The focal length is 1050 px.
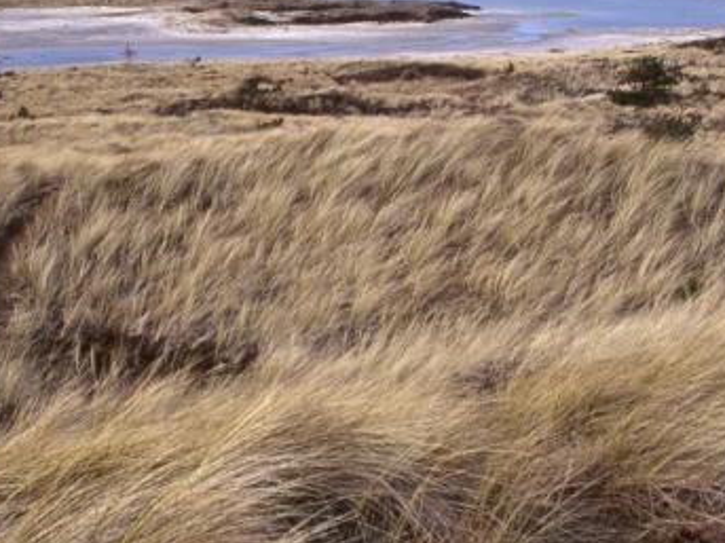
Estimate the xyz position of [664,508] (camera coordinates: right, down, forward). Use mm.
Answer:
(883, 691, 3089)

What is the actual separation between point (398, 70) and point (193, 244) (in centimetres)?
1777

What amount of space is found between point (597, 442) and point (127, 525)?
4.90 ft

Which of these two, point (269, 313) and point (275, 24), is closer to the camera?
point (269, 313)

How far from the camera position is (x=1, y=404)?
556 centimetres

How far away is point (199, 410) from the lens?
3.90 m

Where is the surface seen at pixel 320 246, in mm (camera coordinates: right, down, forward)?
(-340, -205, 8425)

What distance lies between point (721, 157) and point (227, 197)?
4.70 metres

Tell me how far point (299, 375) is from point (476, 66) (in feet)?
72.5

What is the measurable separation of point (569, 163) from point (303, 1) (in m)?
43.6

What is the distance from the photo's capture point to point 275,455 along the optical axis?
3.01 m

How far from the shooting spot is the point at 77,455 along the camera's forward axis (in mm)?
3099

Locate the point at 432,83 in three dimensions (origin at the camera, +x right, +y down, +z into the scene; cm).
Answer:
(157, -425, 2363)

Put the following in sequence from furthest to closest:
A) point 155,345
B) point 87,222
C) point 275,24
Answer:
point 275,24, point 87,222, point 155,345

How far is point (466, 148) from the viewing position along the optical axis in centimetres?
982

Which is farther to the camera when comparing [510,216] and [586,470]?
[510,216]

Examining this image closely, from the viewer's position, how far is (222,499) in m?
2.75

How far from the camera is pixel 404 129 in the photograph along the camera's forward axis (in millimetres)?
10243

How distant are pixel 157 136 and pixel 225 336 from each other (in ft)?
25.5

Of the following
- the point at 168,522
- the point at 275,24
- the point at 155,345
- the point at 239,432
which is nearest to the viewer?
the point at 168,522

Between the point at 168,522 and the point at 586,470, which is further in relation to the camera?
the point at 586,470

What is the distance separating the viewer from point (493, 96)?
2109 cm

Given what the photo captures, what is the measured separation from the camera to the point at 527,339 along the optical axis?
234 inches
